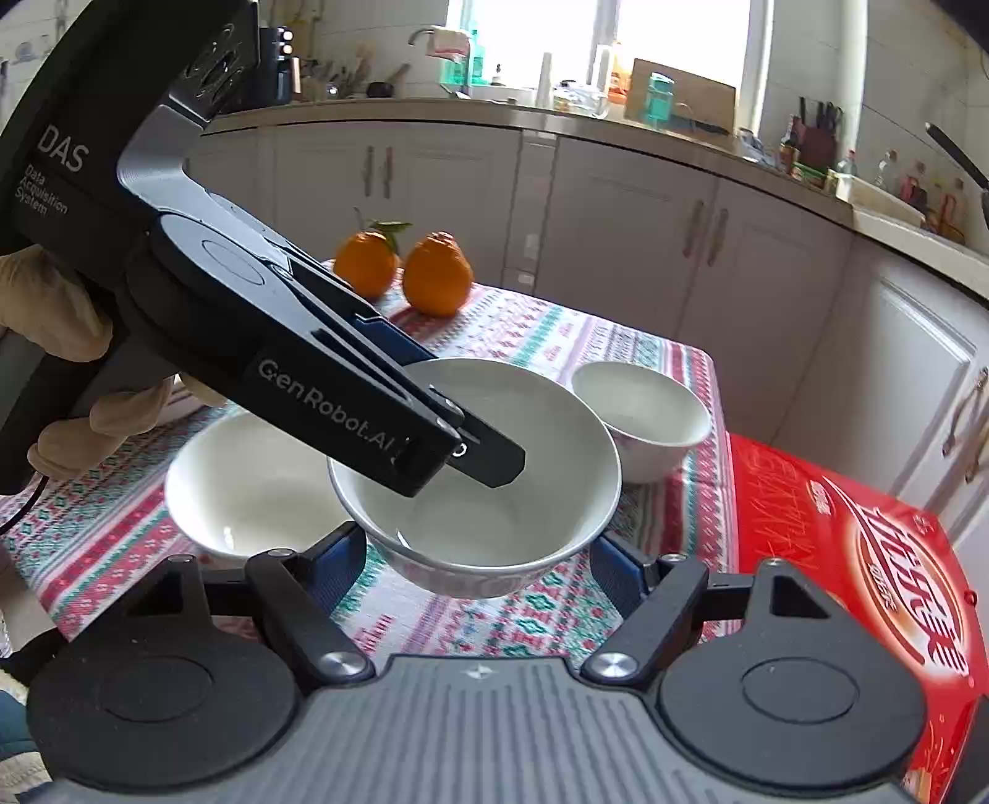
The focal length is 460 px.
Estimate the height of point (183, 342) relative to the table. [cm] Around 17.2 cm
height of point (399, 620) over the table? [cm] Around 0.0 cm
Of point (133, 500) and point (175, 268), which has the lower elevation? Point (133, 500)
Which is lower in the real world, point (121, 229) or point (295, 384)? Point (295, 384)
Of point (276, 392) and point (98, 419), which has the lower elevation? Point (98, 419)
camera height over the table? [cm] Around 20.8 cm
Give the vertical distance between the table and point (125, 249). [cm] Around 18.8 cm
